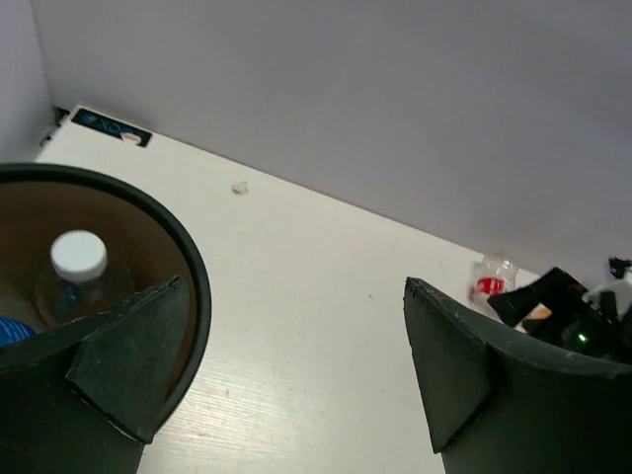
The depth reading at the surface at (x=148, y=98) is five hundred fifty-seven millimetres.
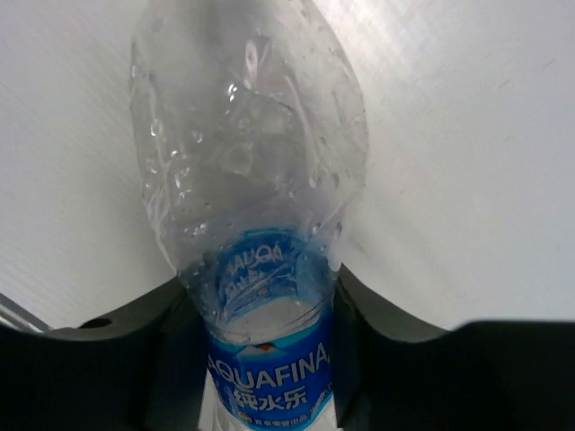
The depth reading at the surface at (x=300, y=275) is one hundred three millimetres.
